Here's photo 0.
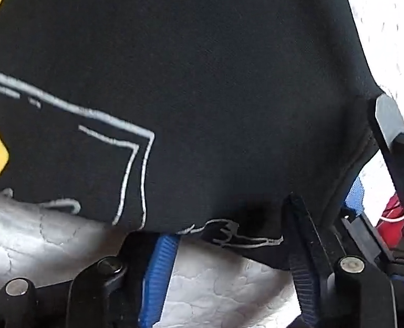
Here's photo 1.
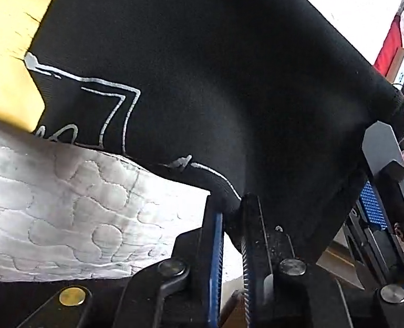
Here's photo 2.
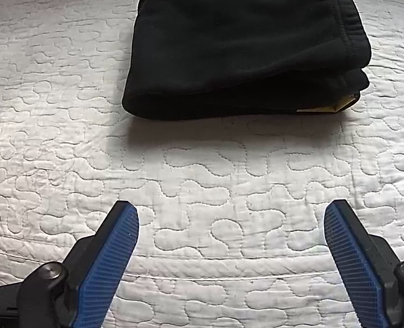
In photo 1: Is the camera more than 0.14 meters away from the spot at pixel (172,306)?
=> nope
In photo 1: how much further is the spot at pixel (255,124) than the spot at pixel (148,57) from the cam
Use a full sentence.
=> Along the optical axis, the spot at pixel (255,124) is offset behind the spot at pixel (148,57) by 0.023 meters.
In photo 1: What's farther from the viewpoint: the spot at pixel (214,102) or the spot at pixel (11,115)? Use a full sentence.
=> Looking at the spot at pixel (214,102) and the spot at pixel (11,115), the one further back is the spot at pixel (214,102).
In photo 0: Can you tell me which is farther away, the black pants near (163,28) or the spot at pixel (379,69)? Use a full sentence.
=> As for the black pants near (163,28) and the spot at pixel (379,69), the farther away is the spot at pixel (379,69).
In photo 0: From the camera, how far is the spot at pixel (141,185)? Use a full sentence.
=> Judging by eye, the spot at pixel (141,185) is 0.089 meters from the camera.
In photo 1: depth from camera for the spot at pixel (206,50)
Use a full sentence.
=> The camera depth at the spot at pixel (206,50) is 0.131 meters.
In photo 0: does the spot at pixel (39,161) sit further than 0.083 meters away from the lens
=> nope
